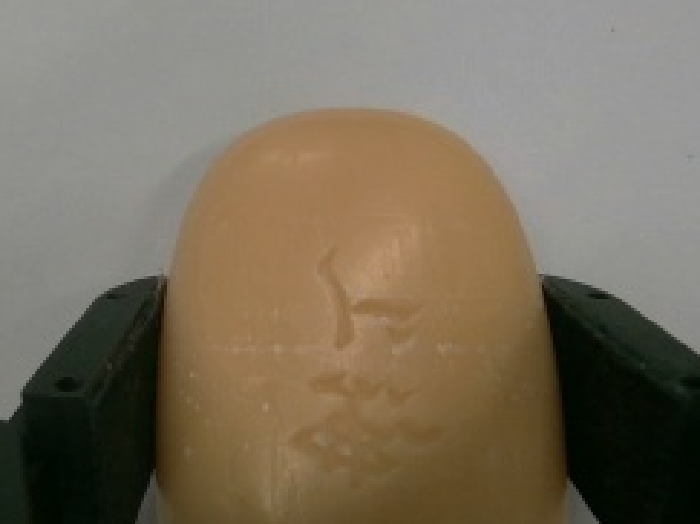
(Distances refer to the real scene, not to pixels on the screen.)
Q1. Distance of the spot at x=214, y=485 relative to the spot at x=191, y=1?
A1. Approximately 10.6 centimeters.

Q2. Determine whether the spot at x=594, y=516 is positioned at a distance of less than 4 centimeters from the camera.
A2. No.

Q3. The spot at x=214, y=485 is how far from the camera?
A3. Approximately 7.2 centimeters.

